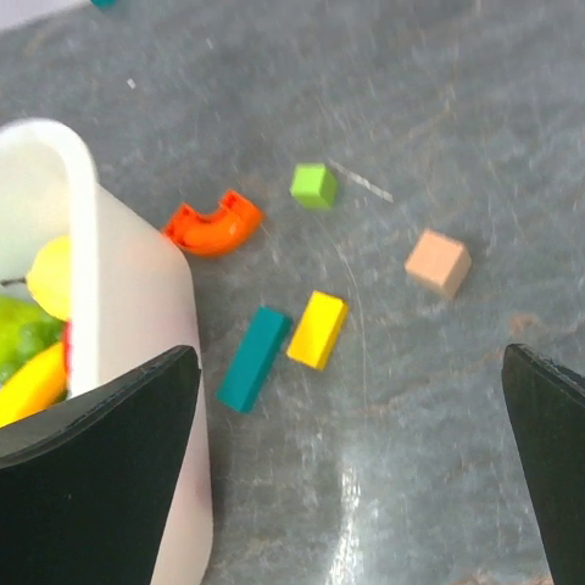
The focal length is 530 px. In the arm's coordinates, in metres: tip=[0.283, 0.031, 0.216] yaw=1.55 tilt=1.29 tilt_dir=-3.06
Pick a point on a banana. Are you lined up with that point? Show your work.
Banana: pixel (32, 390)
Spot straight below the gripper: (463, 439)
Error right in the picture ≈ -0.296 m
Error up in the picture ≈ 0.039 m
Picture right, in the arm's axes = (cos(yaw), sin(yaw)) = (cos(1.55), sin(1.55)) = (0.021, 1.000)
Picture up, in the arm's axes = (-sin(yaw), cos(yaw)) = (-1.000, 0.021)
Move = error right · picture right + error up · picture up = -0.296 · (0.021, 1.000) + 0.039 · (-1.000, 0.021) = (-0.045, -0.295) m
Goal = tip + move = (0.283, 0.031) + (-0.045, -0.295) = (0.238, -0.264) m
Length of the move = √((-0.045)² + (-0.295)²) = 0.298 m
Lined up (within 0.02 m)? 0.298 ≥ 0.02, so no
